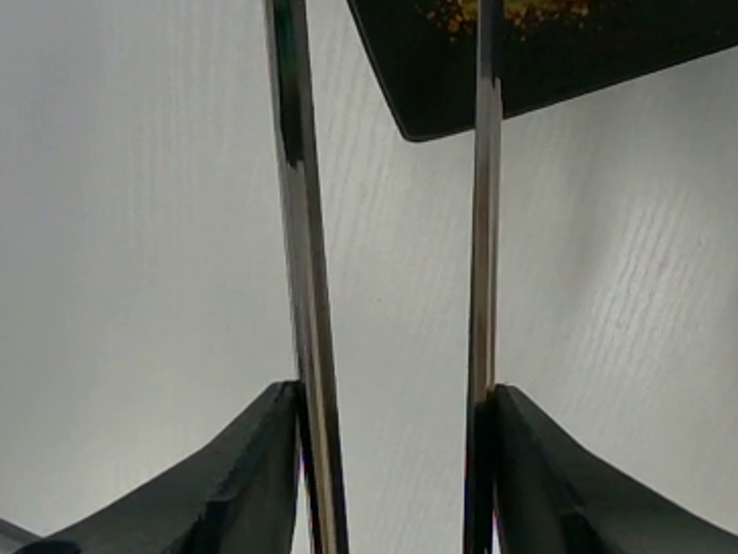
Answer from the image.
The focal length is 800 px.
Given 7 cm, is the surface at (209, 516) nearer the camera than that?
Nope
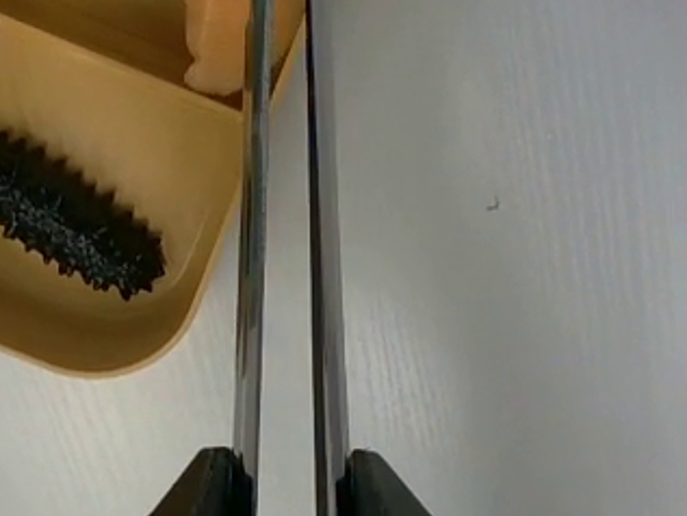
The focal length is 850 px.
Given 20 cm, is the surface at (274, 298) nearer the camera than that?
Nope
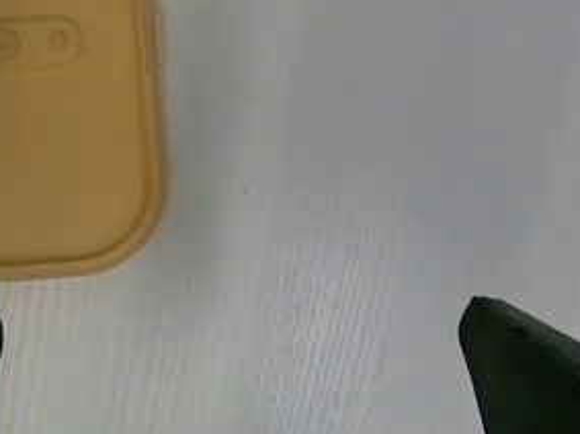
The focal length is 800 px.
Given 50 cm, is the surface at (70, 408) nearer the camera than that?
Yep
